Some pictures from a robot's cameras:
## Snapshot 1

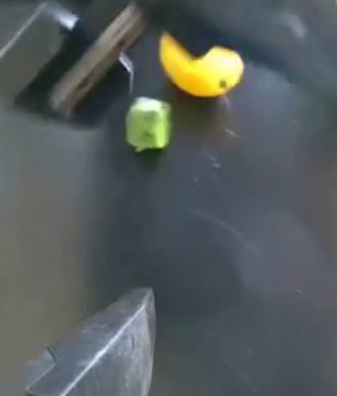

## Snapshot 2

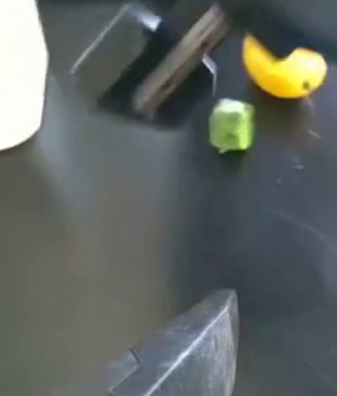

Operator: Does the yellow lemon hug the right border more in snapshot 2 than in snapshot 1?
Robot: Yes
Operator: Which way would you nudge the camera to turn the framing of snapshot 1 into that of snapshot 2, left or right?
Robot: Left
